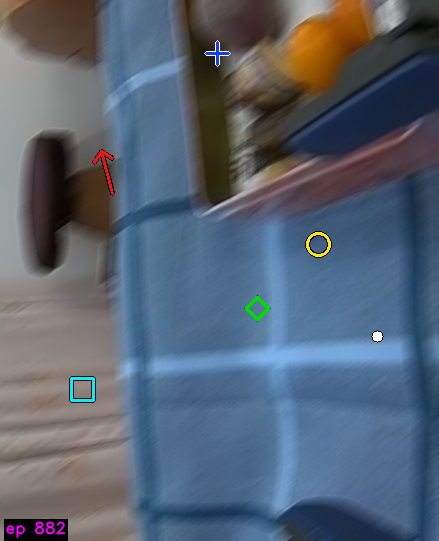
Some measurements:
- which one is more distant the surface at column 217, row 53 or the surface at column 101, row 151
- the surface at column 101, row 151
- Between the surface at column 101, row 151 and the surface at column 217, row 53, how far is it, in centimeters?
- 238.3 centimetres
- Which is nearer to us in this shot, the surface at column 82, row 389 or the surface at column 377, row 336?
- the surface at column 377, row 336
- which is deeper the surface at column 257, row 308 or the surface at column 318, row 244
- the surface at column 257, row 308
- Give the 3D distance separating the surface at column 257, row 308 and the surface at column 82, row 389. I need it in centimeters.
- 155.2 centimetres
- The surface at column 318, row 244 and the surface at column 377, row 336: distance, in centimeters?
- 6.4 centimetres
